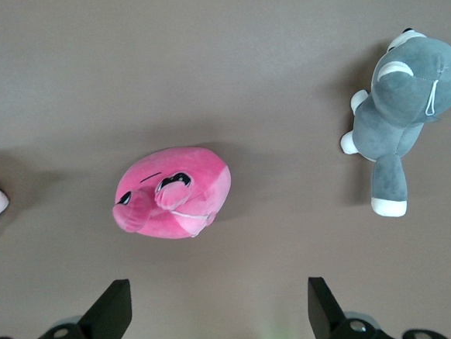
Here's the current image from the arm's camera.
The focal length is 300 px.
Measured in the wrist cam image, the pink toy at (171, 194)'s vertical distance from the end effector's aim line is 11 mm up.
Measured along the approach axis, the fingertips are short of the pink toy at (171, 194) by 207 mm.
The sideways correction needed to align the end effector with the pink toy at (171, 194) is 71 mm left.
